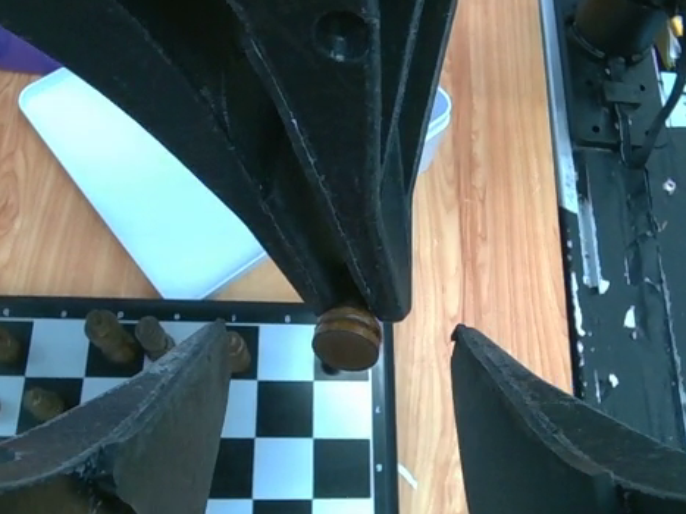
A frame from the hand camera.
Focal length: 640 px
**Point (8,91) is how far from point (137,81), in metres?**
Best guess: 0.393 metres.

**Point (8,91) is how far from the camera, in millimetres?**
Depth: 428 millimetres.

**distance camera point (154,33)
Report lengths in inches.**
That's 3.6 inches.

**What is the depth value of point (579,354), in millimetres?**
Maybe 399 millimetres.

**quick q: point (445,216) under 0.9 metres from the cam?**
Yes

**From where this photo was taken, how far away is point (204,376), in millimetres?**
117 millimetres or so.

